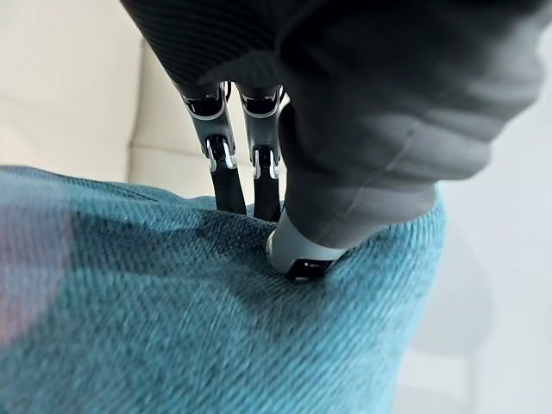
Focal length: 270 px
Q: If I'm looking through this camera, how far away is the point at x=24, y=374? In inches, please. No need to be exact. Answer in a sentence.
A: The depth of the point at x=24, y=374 is 3in.
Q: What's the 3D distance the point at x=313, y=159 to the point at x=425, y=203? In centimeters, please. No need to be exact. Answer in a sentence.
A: The point at x=313, y=159 and the point at x=425, y=203 sit about 3cm from each other.
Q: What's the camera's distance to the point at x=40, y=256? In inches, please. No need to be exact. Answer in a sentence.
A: Relative to the camera, the point at x=40, y=256 sits at a depth of 3in.
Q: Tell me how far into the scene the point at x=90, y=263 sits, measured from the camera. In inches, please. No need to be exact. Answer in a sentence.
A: The point at x=90, y=263 sits 4in from the camera.
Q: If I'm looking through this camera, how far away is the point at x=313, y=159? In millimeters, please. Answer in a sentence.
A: The range from the camera to the point at x=313, y=159 is 61mm.
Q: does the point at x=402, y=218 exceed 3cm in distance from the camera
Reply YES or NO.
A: YES.
